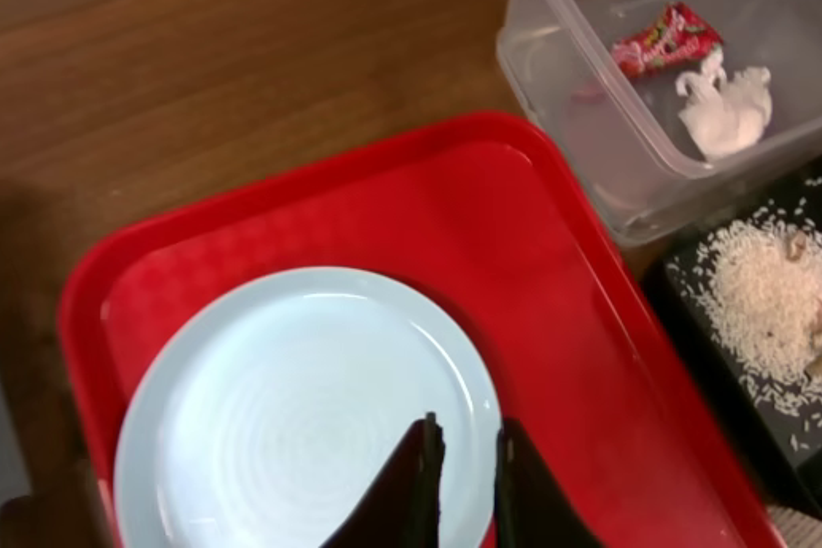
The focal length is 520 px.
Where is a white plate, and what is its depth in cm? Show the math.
Pixel: (290, 383)
Edges: (131, 408), (498, 408)
Size in pixels = 498 - 131 = 367 px
Real size ≈ 18.2 cm
Distance = focal length × real size / size in pixels = 520 × 18.2 / 367 = 25.8 cm
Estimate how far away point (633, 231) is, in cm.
33.5
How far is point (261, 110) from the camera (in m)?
0.335
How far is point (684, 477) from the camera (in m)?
0.295
